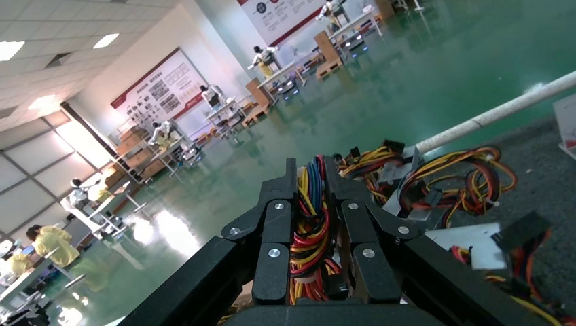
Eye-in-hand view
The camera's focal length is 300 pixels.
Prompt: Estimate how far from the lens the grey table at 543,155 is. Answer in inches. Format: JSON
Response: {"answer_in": 21.2}

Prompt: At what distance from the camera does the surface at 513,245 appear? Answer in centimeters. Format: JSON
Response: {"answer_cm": 28.9}

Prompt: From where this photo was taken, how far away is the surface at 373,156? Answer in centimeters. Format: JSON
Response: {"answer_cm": 49.9}

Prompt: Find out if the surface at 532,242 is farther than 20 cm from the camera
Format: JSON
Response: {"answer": true}

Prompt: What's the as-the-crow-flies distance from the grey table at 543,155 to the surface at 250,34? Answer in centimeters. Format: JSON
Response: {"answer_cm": 701.6}

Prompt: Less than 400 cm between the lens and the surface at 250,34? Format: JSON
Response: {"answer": false}

